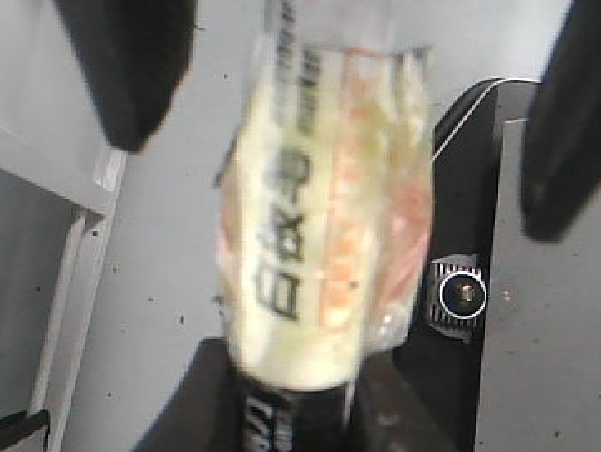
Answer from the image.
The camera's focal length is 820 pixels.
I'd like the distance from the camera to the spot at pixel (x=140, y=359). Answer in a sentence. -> The depth of the spot at pixel (x=140, y=359) is 101 cm.
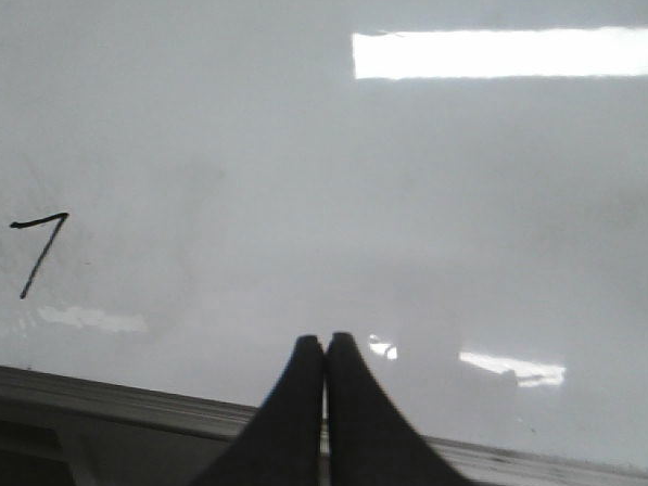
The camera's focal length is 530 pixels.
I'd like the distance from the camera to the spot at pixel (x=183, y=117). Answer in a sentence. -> The depth of the spot at pixel (x=183, y=117) is 33 cm.
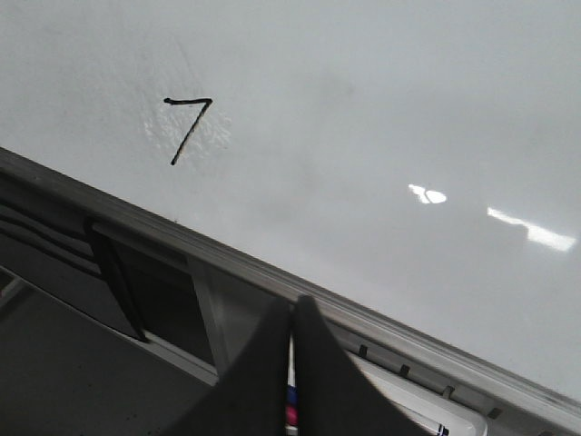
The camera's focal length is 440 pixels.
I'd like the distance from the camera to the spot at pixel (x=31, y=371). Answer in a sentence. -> The depth of the spot at pixel (x=31, y=371) is 114 cm.
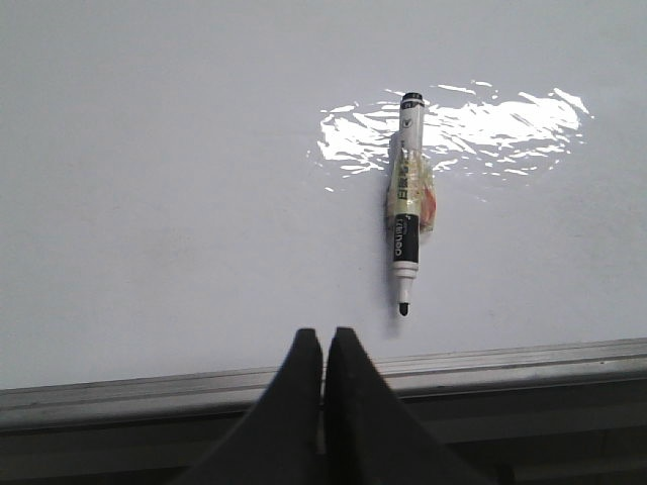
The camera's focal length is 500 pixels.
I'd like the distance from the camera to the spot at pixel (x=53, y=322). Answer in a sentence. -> The depth of the spot at pixel (x=53, y=322) is 29 cm.
